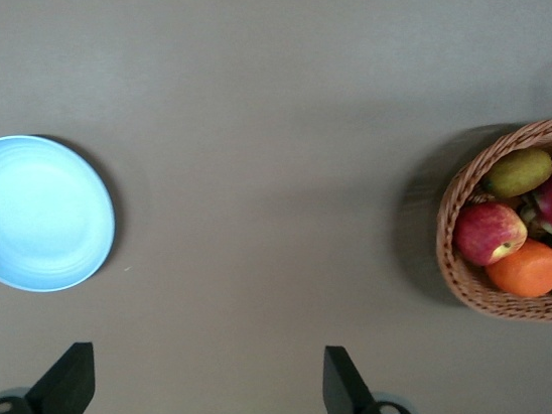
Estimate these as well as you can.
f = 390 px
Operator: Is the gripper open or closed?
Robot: Open
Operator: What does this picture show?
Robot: A plain grey surface seen from above, with a light blue plate on the left, a wicker basket of fruit on the right, and two dark gripper fingers at the bottom edge.
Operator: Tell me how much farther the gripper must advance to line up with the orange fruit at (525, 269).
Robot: 11.1 inches
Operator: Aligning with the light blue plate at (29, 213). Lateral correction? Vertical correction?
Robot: left by 9.8 inches and up by 1.7 inches
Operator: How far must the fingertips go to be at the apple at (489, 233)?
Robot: 15.5 inches
